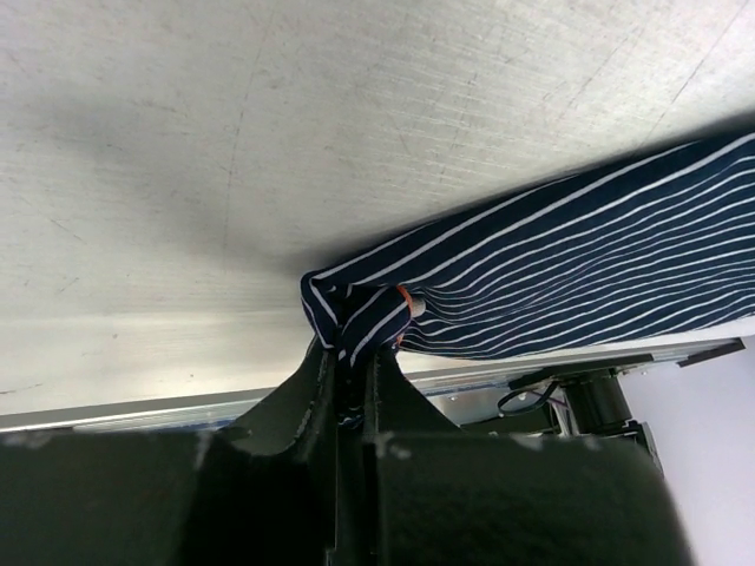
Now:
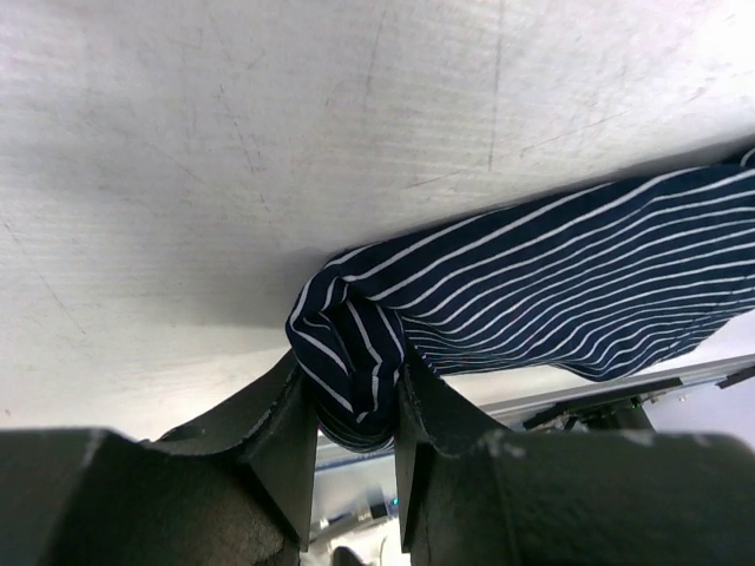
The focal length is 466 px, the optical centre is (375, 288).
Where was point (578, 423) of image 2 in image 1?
[558, 388]
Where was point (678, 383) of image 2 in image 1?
[650, 359]
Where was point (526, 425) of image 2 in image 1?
[511, 385]
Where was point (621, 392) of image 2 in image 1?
[601, 362]
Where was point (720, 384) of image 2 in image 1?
[680, 363]
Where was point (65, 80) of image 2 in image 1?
[363, 55]
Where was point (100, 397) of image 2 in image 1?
[196, 331]
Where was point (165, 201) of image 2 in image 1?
[368, 164]
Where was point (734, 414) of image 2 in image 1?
[687, 390]
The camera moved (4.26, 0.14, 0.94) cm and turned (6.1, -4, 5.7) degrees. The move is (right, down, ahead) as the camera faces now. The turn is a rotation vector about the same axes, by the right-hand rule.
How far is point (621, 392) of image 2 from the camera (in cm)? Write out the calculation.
Same point in image 1: (601, 362)
Lens distortion: small
Corrected for the turn = (601, 362) rotated by (-6.1, 4, -5.7) degrees = (657, 392)
Shift in x = 657 - 621 = 36 px
Pixels from centre = 657 - 375 = 282 px
Depth = (focal length × move right - pixels from centre × move ahead) / shift = (466 × 4.26 - 282 × 0.94) / 36 = (1985.16 - 265.08) / 36 = 1720.08 / 36 = 47.8 cm
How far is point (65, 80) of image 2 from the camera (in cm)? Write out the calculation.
Same point in image 1: (363, 55)
Lens distortion: small
Corrected for the turn = (363, 55) rotated by (-6.1, 4, -5.7) degrees = (376, 115)
Shift in x = 376 - 65 = 311 px
Pixels from centre = 376 - 375 = 1 px
Depth = (focal length × move right - pixels from centre × move ahead) / shift = (466 × 4.26 - 1 × 0.94) / 311 = (1985.16 - 0.94) / 311 = 1984.22 / 311 = 6.4 cm
